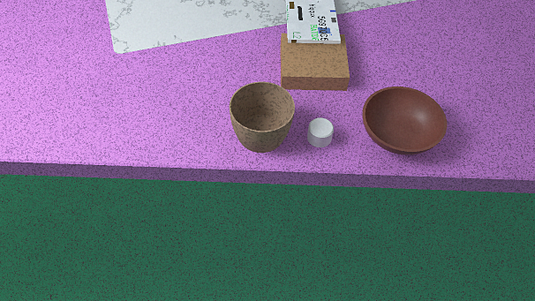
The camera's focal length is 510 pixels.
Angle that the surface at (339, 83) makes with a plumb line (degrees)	0
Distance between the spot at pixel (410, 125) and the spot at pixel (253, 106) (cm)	17.5
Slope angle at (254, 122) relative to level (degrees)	0
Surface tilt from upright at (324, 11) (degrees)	81
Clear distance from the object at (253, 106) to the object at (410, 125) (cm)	7.4
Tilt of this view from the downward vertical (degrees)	35
